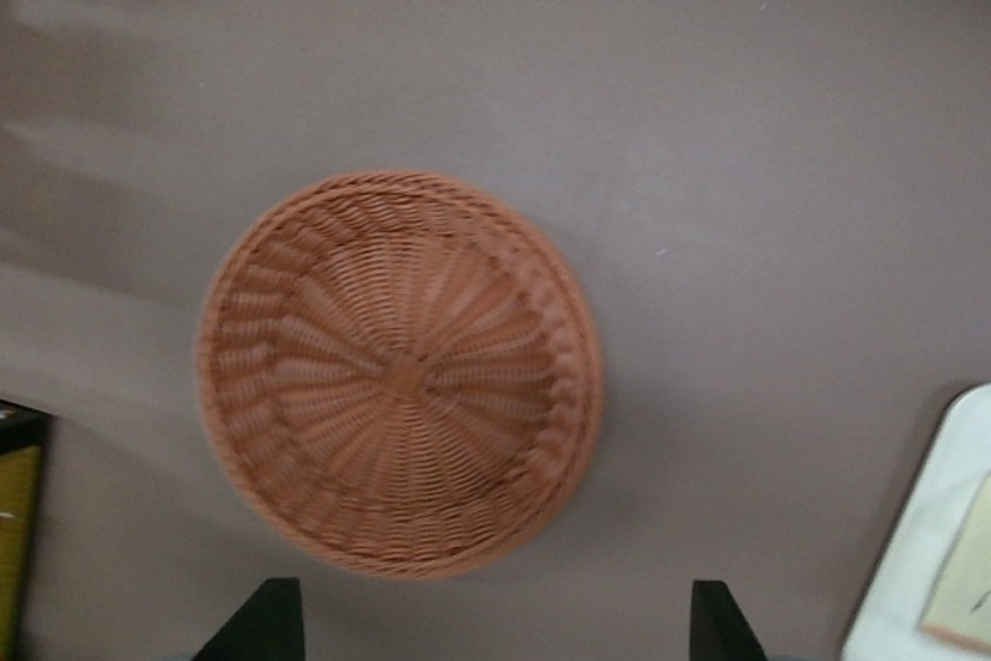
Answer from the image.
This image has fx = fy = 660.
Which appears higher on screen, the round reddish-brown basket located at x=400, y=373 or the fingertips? The round reddish-brown basket located at x=400, y=373.
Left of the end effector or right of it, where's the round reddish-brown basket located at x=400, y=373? Left.
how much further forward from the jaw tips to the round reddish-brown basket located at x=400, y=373 Around 35.0 cm.
